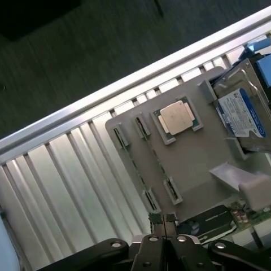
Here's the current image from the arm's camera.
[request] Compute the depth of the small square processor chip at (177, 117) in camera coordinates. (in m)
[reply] 0.332 m
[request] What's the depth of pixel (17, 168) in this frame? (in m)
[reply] 0.376 m
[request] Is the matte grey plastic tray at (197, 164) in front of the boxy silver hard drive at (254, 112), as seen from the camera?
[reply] no
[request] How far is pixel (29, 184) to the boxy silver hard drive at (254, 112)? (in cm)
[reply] 34.9 cm
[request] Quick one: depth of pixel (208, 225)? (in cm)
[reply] 28.3 cm
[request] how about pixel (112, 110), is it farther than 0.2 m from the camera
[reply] yes
